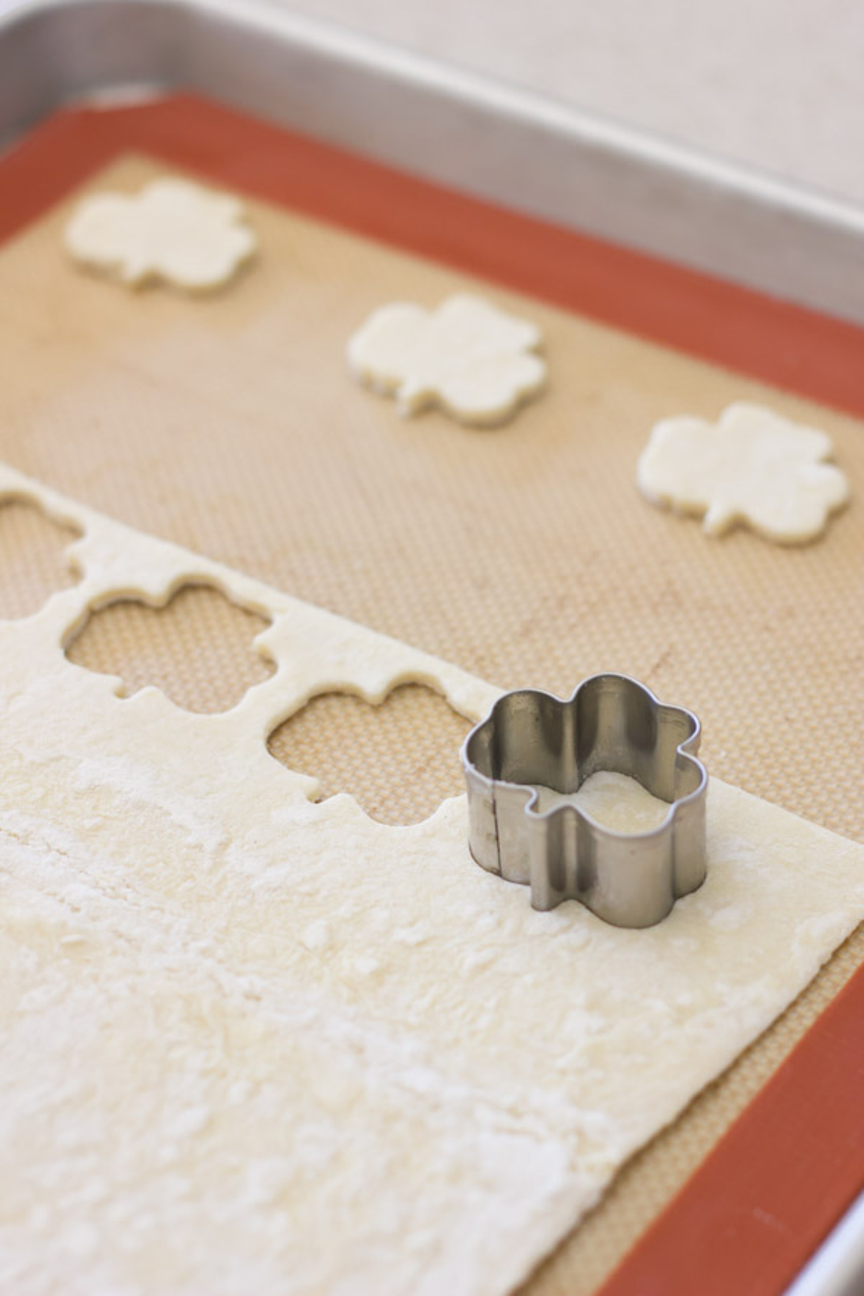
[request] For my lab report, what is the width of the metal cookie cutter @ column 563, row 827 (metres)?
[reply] Looks like 0.041 m.
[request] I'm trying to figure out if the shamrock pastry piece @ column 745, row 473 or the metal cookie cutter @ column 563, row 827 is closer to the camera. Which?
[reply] Closer: the metal cookie cutter
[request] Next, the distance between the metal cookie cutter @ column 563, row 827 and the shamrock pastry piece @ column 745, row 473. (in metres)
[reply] 0.098 m or so.
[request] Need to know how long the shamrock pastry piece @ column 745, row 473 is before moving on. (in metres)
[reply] Around 0.038 m long.
